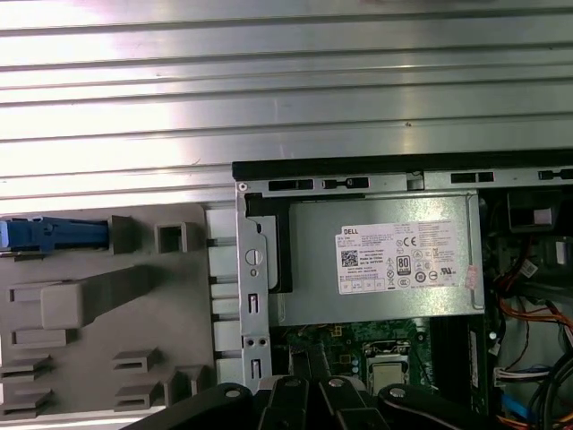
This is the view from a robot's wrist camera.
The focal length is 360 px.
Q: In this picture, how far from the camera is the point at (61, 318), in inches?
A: Roughly 9.0 in
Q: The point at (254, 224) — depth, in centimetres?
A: Roughly 20.7 cm
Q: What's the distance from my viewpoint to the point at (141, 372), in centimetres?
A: Roughly 34.3 cm
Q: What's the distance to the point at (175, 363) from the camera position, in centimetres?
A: Roughly 36.7 cm
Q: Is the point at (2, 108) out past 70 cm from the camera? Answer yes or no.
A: No
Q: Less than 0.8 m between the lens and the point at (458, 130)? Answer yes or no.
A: Yes
